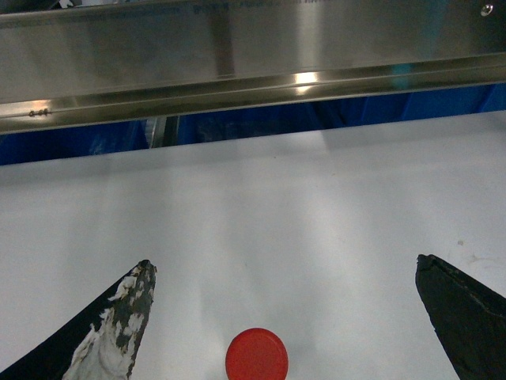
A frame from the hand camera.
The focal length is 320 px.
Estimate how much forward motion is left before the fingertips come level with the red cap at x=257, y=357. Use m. 0.039 m.
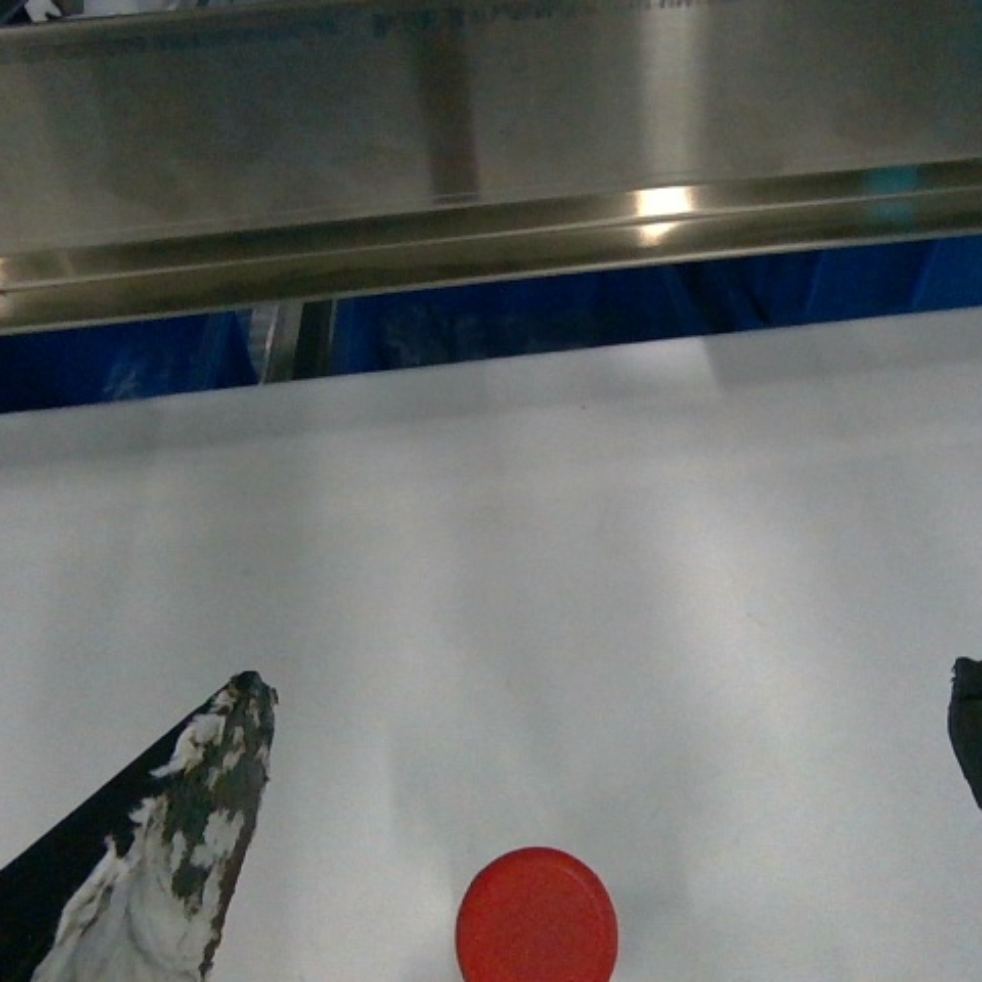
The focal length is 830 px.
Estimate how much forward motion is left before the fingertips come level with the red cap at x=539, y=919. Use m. 0.041 m.
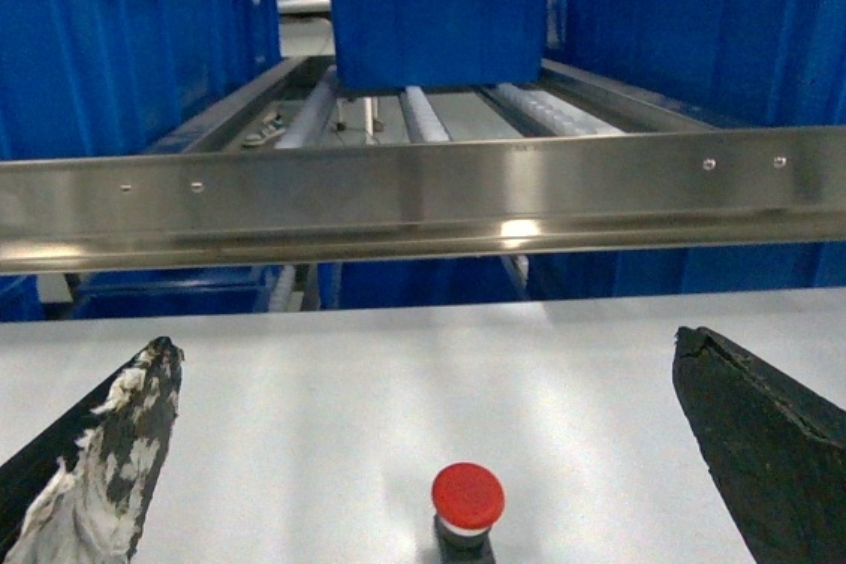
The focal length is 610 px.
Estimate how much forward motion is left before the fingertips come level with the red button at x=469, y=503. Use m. 0.120 m.
